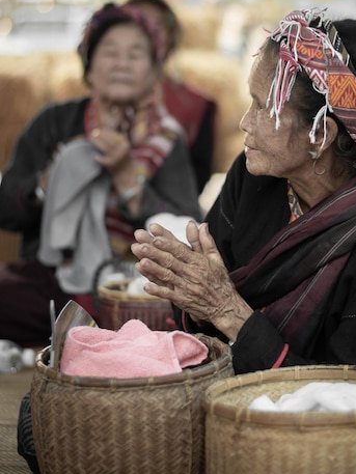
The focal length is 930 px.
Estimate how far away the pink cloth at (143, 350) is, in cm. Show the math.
Edges: (62, 349), (208, 349)
Real size ≈ 30.0 cm
Apparent size = 208 - 62 = 146 px
Distance from the camera = focal length · real size / apparent size = 930 · 30.0 / 146 = 191.1 cm
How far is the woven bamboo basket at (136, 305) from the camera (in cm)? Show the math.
Edges: (98, 306), (171, 307)
Real size ≈ 23.9 cm
Apparent size = √((171 - 98)² + (307 - 306)²) = 73 px
Distance from the camera = focal length · real size / apparent size = 930 · 23.9 / 73 = 304.5 cm
